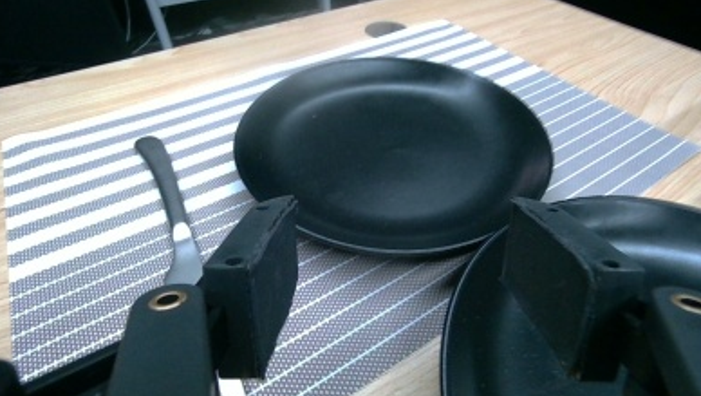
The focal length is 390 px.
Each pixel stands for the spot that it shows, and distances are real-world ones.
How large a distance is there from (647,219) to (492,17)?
363mm

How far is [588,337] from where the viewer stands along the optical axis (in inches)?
2.71

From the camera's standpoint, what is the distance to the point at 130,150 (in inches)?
11.80

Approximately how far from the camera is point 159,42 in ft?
5.477

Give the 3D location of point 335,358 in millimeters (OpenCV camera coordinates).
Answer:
(-7, 77, 187)

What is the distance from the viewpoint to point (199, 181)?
27.4cm

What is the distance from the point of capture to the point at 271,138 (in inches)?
11.09

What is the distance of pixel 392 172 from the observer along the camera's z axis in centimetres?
26.6

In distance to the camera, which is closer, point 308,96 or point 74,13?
point 308,96

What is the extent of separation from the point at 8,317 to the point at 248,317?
0.208 metres

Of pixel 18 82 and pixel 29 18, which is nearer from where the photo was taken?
pixel 29 18

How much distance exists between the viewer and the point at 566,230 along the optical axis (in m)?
0.081

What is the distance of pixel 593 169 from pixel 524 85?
0.119 m

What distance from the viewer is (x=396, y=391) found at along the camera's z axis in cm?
17.6

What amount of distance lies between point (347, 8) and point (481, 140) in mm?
305

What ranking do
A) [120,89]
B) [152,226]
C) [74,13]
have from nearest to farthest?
[152,226]
[120,89]
[74,13]

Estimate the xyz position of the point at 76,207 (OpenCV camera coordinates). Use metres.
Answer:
(-0.178, 0.006, 0.259)
